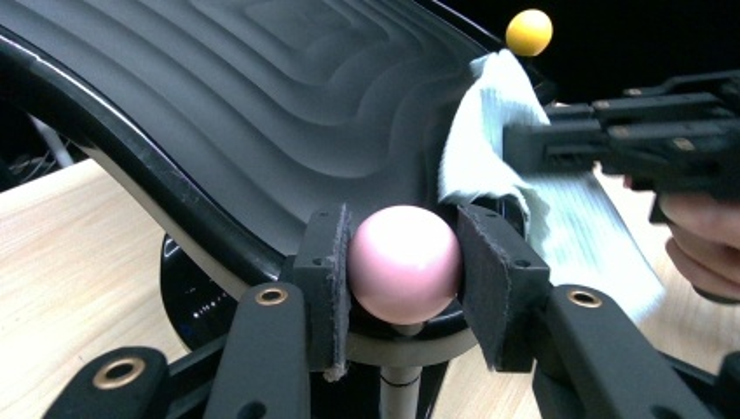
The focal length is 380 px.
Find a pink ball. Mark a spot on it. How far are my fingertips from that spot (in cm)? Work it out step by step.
Where the fingertips would meet: at (402, 234), depth ≈ 11.4 cm
Pink ball: at (404, 262), depth ≈ 8.1 cm
Forward = object depth - fingertip depth = 8.1 - 11.4 = -3.3 cm
Right of the fingertips ≈ -0.2 cm
Down from the fingertips ≈ 0.4 cm
Total distance = sqrt(forward^2 + right^2 + down^2) = sqrt((-3.3)^2 + (-0.2)^2 + 0.4^2) = 3.3 cm
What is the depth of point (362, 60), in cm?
21.9
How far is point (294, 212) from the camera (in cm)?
12.9
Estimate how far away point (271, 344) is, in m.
0.057
